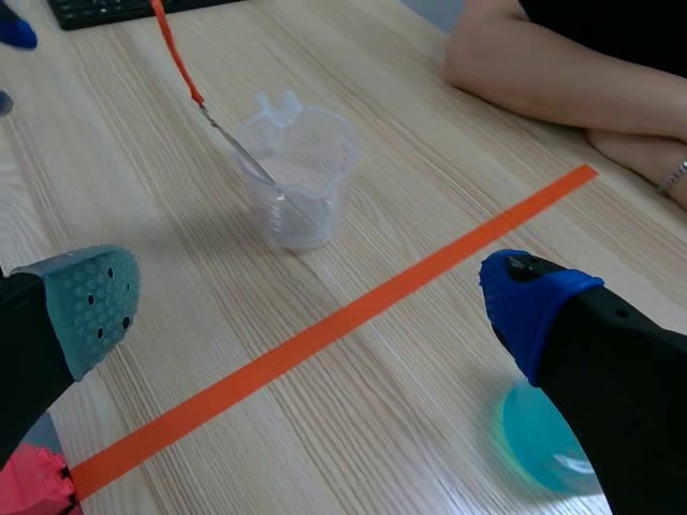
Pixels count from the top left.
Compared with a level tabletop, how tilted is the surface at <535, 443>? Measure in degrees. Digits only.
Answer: 85
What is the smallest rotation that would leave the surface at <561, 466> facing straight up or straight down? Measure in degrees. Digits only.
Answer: 82
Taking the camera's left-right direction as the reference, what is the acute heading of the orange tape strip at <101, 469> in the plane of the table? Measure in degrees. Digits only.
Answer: 35
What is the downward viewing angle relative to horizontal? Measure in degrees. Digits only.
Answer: 55
